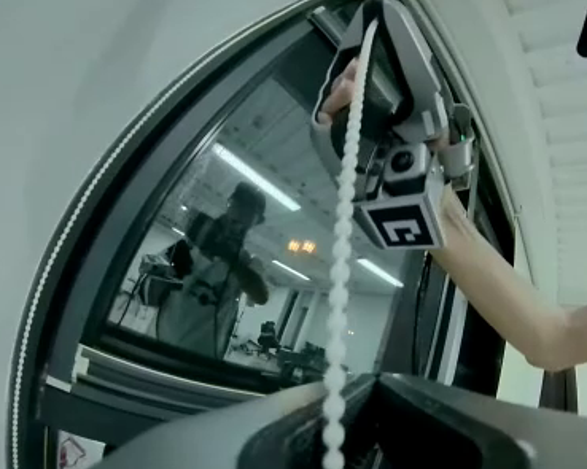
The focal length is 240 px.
(1) Please identify which of point (544, 164) and point (419, 69) is nearest the camera.
Solution: point (419, 69)
(2) Is point (576, 105) or is point (404, 132) the farther one from the camera?
Solution: point (576, 105)
(3) what depth is point (490, 290) at
(in centimeters)
Solution: 19.0 centimetres
